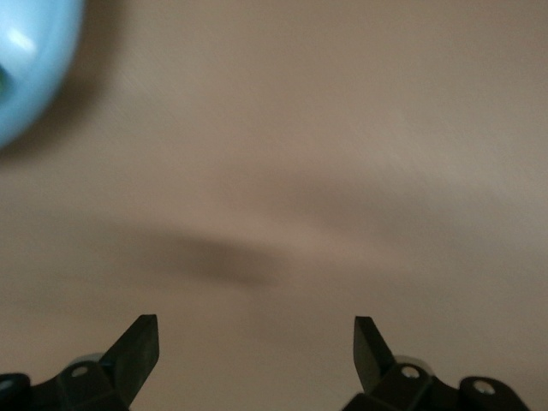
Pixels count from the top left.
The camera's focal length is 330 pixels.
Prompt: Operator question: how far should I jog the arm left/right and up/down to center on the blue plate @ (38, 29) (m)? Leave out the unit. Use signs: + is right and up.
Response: [-0.111, +0.153]

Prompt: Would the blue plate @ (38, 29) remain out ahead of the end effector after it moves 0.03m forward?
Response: no

